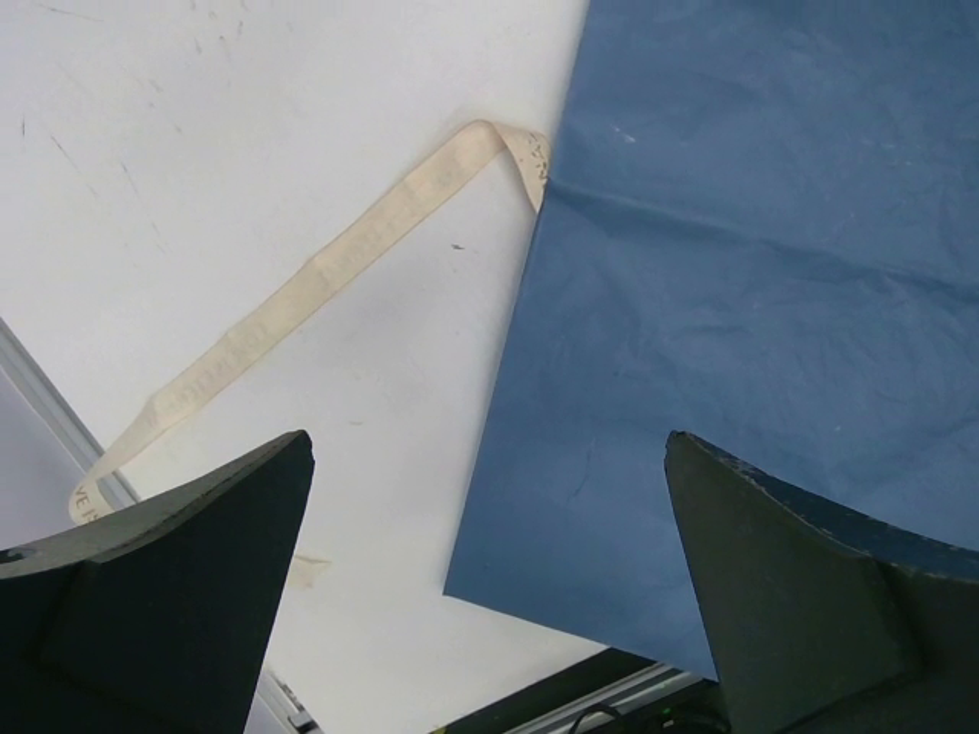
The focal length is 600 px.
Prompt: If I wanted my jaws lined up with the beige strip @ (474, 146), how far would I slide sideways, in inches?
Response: Left 0.5 in

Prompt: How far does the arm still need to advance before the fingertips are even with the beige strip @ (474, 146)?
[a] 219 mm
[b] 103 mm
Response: [a] 219 mm

